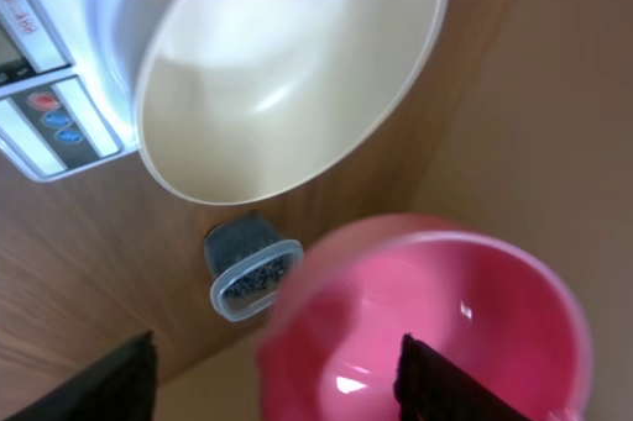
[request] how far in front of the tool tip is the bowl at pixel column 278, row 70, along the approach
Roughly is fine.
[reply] 8 in
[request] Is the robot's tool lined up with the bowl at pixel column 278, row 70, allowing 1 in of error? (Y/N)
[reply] N
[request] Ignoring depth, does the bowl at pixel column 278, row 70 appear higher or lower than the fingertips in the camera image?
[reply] higher
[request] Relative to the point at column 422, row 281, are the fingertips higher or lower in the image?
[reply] lower
